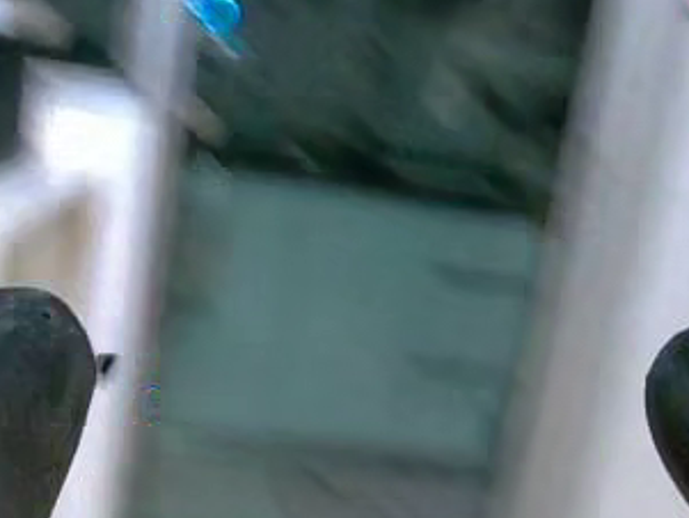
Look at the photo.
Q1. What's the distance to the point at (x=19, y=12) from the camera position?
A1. 77.6 cm

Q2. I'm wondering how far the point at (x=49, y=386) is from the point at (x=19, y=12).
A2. 76.3 cm

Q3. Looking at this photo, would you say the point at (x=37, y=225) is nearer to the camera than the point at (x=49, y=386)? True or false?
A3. false

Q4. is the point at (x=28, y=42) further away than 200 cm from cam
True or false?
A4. false

